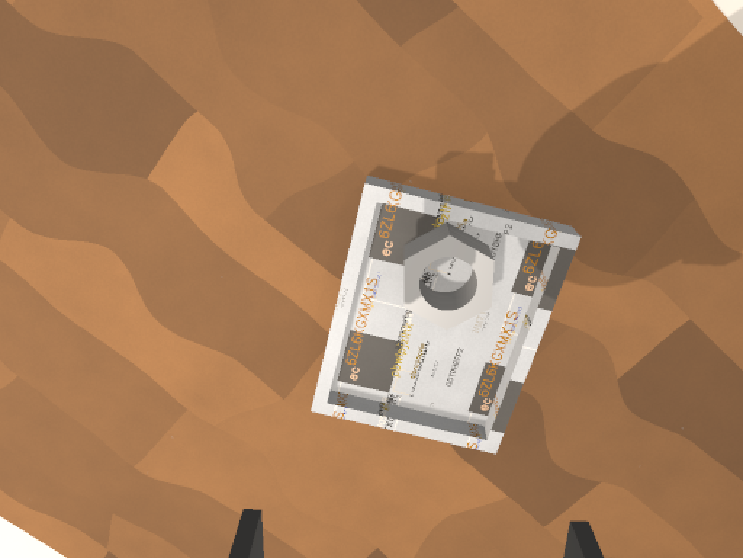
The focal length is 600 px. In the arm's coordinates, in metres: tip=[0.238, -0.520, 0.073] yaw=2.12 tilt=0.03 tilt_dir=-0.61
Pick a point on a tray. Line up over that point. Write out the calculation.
Tray: pixel (421, 356)
Where the gripper would land: (409, 324)
Error right in the image ≈ 0.005 m
Error up in the image ≈ -0.015 m
Image right, in the arm's axes = (cos(yaw), sin(yaw)) = (cos(2.12), sin(2.12)) = (-0.522, 0.853)
Image up, in the arm's axes = (-sin(yaw), cos(yaw)) = (-0.853, -0.522)
Move = error right · image right + error up · image up = 0.005 · (-0.522, 0.853) + (-0.015) · (-0.853, -0.522) = (0.010, 0.012) m
New position = tip + move = (0.238, -0.520) + (0.010, 0.012) = (0.248, -0.508) m
Distance to move = √(0.010² + 0.012²) = 0.016 m
Already lined up (within 0.02 m)? 0.016 < 0.02, so yes
